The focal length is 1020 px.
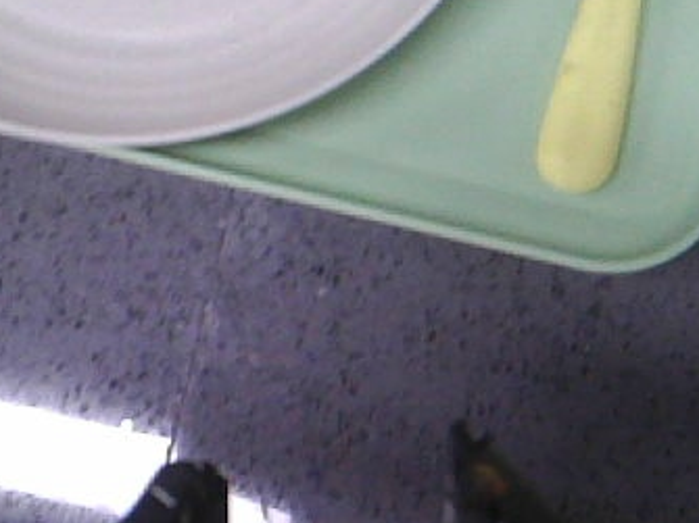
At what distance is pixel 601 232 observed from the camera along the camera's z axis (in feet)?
0.964

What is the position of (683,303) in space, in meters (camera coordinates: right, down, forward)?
(0.095, 0.012, 0.297)

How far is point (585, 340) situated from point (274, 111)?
0.362ft

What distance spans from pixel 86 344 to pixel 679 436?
0.170m

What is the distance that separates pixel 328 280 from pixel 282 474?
0.185 ft

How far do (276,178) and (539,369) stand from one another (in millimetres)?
93

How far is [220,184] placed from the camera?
0.979ft

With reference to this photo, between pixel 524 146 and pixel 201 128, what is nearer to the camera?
pixel 201 128

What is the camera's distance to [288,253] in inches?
11.68

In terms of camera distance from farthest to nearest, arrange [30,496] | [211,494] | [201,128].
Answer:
1. [30,496]
2. [201,128]
3. [211,494]

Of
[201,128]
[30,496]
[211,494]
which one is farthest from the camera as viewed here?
[30,496]

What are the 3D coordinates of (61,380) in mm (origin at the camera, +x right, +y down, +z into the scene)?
(-82, 34, 291)

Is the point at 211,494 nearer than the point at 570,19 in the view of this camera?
Yes

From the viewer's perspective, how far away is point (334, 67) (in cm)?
27.6

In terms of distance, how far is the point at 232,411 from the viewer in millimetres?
292

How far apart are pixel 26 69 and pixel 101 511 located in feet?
0.414

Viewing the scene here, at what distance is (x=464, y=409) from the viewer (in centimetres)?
29.3

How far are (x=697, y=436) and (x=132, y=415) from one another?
0.159 m

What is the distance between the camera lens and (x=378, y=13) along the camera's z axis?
0.935 ft

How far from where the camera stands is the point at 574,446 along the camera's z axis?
0.959ft

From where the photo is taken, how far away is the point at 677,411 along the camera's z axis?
0.294 m

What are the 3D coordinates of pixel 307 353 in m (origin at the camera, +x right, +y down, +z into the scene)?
(-0.012, 0.026, 0.294)
